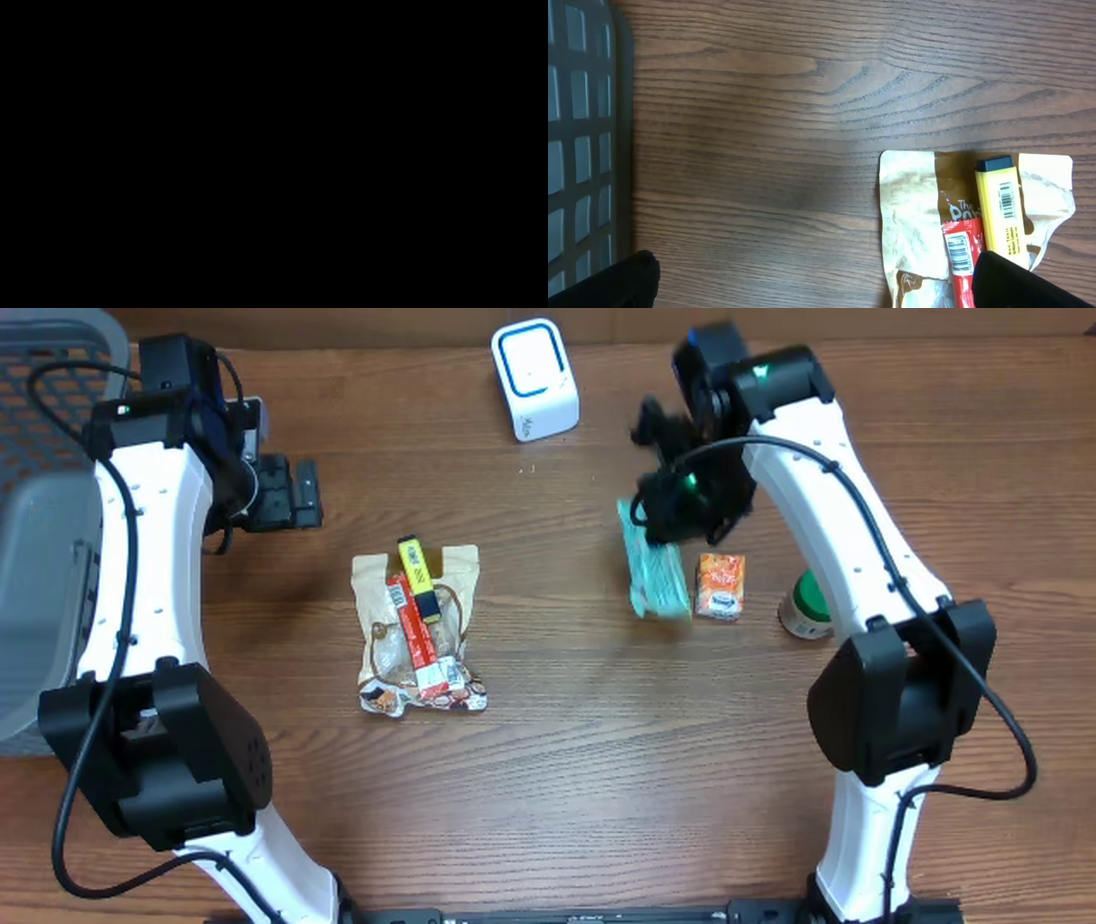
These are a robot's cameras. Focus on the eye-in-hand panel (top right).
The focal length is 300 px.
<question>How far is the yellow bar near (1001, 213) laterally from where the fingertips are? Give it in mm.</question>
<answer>right by 135 millimetres</answer>
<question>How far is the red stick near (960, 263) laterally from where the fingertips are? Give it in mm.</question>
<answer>right by 113 millimetres</answer>
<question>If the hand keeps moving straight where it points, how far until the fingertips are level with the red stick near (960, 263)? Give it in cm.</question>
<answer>roughly 9.3 centimetres</answer>
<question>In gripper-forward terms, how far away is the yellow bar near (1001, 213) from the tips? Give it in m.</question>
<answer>roughly 0.098 metres</answer>
